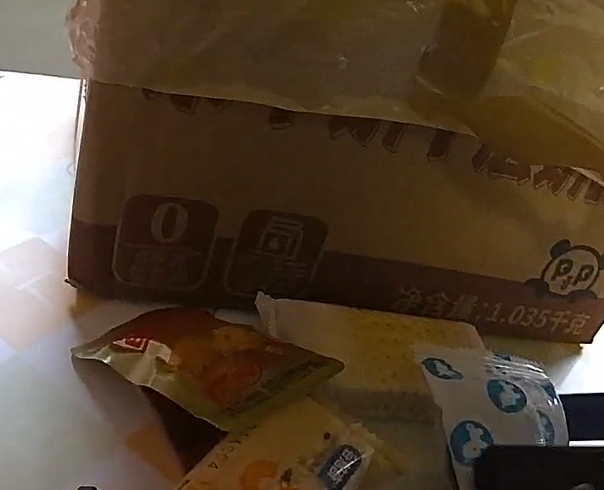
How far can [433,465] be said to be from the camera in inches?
8.45

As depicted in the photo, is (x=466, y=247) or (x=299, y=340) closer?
(x=299, y=340)

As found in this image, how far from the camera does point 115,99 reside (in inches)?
7.77

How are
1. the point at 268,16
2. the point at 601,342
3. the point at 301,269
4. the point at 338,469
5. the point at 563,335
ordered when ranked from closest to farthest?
the point at 338,469
the point at 268,16
the point at 301,269
the point at 563,335
the point at 601,342

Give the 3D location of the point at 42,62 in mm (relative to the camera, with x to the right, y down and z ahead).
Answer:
(-579, -445, 1320)

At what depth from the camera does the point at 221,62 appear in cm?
19.7

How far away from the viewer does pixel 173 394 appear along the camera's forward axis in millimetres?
186

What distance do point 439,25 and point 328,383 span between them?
0.13 m

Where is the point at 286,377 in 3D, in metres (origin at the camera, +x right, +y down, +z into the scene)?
(-0.005, 0.042, 0.194)

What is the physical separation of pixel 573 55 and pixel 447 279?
4.58 inches

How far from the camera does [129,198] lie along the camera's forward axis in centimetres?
22.0

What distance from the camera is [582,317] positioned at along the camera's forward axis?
323 millimetres

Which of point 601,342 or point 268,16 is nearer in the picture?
point 268,16

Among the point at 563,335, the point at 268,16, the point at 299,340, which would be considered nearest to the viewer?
the point at 268,16

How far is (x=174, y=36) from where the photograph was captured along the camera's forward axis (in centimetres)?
18.9

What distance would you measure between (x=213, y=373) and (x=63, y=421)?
0.177 ft

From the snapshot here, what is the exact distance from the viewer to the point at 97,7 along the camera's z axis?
0.605 ft

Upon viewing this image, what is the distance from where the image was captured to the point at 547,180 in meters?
0.26

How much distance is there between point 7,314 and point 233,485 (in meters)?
0.13

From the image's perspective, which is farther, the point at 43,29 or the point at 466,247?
the point at 43,29

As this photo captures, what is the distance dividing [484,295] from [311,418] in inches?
5.78

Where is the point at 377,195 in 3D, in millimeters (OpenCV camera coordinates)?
(30, -20, 244)
